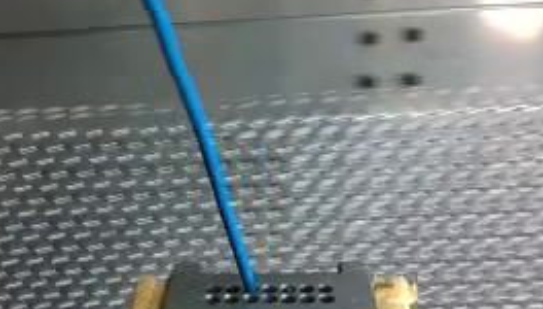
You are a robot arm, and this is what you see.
Quick sanity check: the point at (258, 211) more than 300 millimeters out from the camera? Answer: yep
Compute the norm of the vector from the point at (523, 38) to the point at (60, 237). Answer: 371 millimeters or so.
Estimate the distance that separates the point at (278, 165) and the point at (377, 161). Answer: They're about 74 millimeters apart.
What's the range from the camera to the point at (132, 147)? Answer: The depth is 462 millimeters.
Using depth, how far is the point at (132, 147) from the point at (29, 293)? Answer: The distance is about 153 millimeters.
What is the distance between the camera and the point at (29, 293)? Answer: Depth: 494 millimeters.
